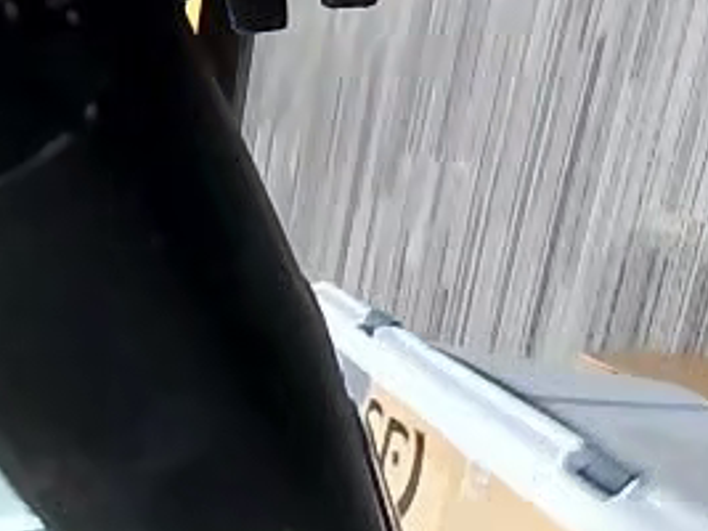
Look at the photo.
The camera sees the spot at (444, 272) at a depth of 44.8 inches.
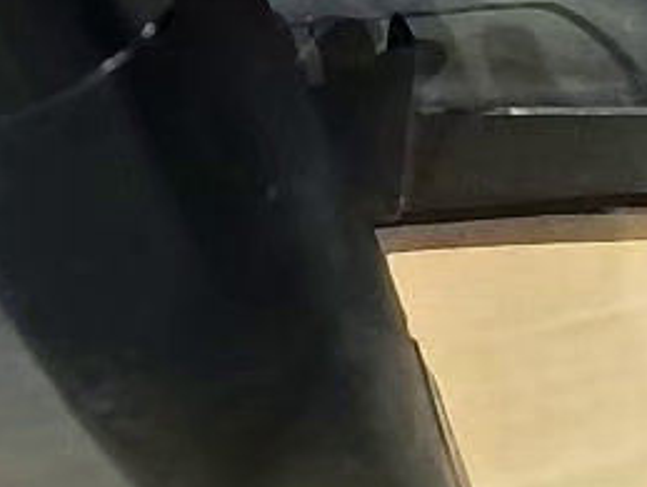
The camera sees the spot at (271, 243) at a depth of 2.8 inches.
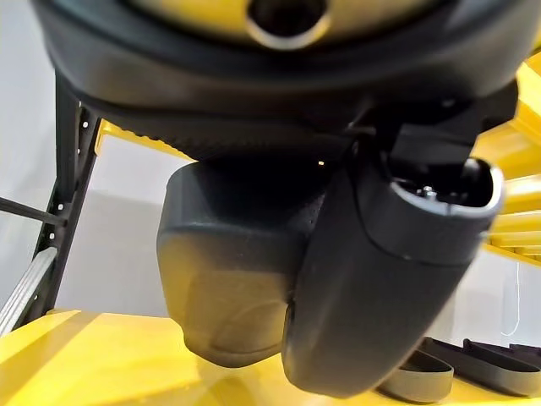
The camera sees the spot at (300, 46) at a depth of 1.7 inches.
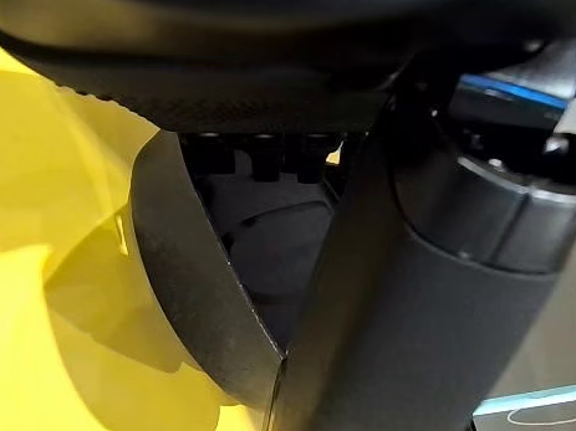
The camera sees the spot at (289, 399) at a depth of 3.7 inches.
